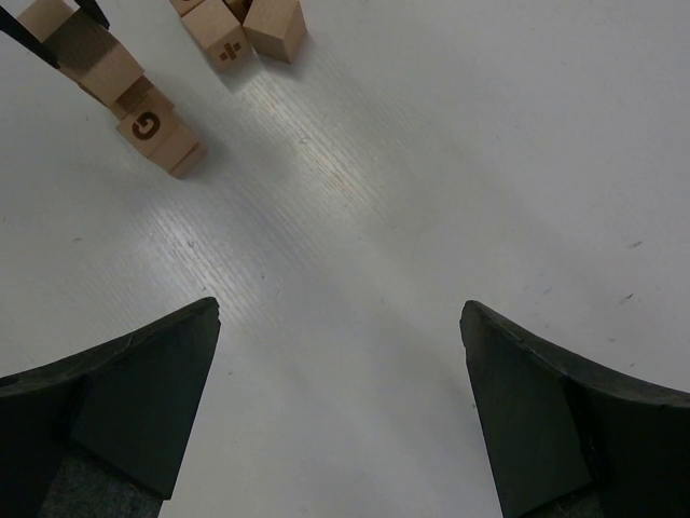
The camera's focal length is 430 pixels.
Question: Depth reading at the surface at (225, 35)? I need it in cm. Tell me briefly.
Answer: Somewhere near 27.7 centimeters.

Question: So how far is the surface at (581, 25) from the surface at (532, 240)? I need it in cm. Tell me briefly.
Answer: My estimate is 15.8 centimeters.

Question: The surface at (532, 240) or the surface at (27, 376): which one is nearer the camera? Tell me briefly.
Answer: The surface at (27, 376) is nearer.

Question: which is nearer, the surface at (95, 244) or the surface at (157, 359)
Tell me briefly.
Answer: The surface at (157, 359), I think.

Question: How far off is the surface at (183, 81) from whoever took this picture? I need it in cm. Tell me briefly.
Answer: That's 30.6 centimeters.

